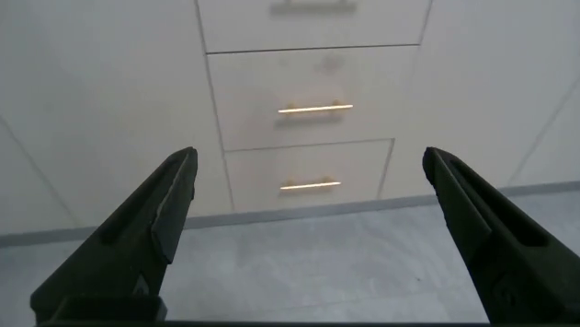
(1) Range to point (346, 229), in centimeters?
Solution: Roughly 84.8cm.
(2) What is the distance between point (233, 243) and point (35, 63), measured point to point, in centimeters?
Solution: Straight line: 57.4cm.
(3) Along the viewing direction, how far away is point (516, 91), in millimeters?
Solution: I'd say 737mm.
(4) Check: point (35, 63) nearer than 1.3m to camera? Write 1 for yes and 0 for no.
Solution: 1
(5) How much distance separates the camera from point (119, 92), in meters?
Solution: About 0.580m.
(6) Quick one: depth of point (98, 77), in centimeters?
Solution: That's 55.5cm.
